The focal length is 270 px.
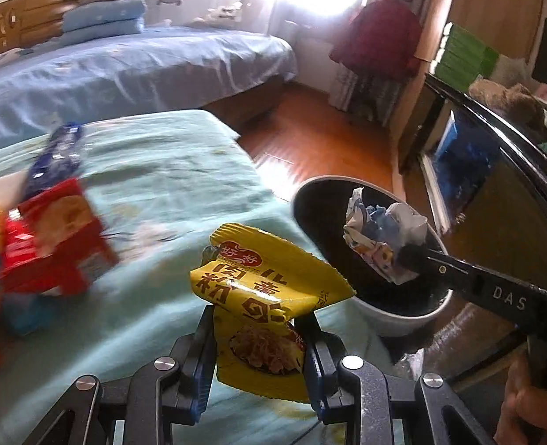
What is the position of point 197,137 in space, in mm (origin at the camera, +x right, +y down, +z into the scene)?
(-85, -98, 290)

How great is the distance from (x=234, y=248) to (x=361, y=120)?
2248 mm

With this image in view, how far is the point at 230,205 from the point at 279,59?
140.3 cm

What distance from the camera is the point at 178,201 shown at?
0.686 feet

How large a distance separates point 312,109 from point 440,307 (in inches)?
78.08

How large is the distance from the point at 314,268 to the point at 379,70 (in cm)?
207.9

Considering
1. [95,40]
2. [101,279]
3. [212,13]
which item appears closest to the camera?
[101,279]

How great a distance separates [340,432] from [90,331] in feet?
0.483

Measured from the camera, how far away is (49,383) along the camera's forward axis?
0.087m

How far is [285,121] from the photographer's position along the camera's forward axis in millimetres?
1650

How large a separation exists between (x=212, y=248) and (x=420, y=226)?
0.148 meters

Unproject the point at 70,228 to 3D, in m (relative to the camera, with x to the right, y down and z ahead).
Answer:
(-0.115, 0.001, 0.123)

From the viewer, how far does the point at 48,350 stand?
100mm

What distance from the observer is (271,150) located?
1323 mm

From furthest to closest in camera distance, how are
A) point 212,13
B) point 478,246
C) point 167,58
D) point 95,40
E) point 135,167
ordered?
point 212,13 > point 95,40 > point 167,58 > point 478,246 > point 135,167

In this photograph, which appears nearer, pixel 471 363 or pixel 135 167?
pixel 135 167

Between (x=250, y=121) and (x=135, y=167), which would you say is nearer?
(x=135, y=167)

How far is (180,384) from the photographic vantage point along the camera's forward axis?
66mm

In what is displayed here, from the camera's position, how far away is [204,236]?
6.89 inches

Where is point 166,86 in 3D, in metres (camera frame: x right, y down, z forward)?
(-0.278, -0.369, 0.620)

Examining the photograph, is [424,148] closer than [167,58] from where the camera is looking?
No

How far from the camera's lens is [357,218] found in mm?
174

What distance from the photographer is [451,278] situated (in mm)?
133
